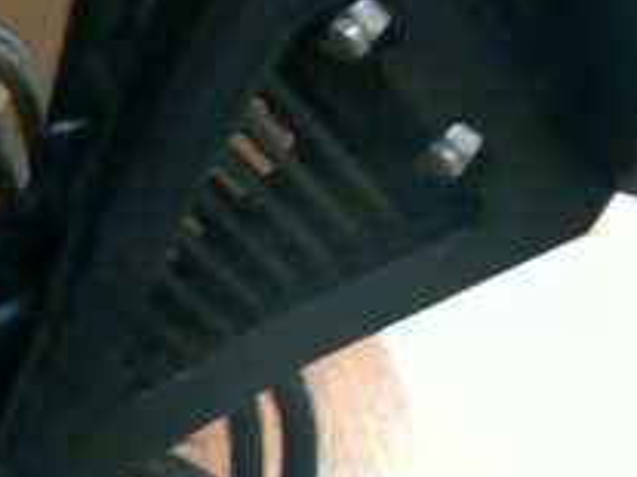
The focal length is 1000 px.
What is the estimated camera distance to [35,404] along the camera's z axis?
0.114 meters

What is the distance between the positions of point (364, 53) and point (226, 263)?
1.13 inches

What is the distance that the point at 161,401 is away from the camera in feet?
0.397

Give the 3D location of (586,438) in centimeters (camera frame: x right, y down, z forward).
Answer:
(48.5, 37.2, 191.6)

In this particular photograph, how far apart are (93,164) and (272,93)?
0.069 ft

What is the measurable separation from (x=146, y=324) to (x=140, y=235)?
13 millimetres

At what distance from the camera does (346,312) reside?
126mm

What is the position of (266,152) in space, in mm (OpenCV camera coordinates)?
(-6, -10, 114)

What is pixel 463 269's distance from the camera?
0.129 meters

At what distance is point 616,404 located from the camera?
200.7 cm

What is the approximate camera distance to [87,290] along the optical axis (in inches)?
4.37

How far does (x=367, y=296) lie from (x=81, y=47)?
0.151 feet

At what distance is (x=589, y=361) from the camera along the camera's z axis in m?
2.121

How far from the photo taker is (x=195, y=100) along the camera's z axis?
10.5 cm

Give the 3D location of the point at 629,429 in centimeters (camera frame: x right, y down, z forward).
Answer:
(56.9, 35.9, 194.6)

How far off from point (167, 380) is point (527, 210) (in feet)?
0.159

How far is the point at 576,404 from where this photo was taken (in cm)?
199.5
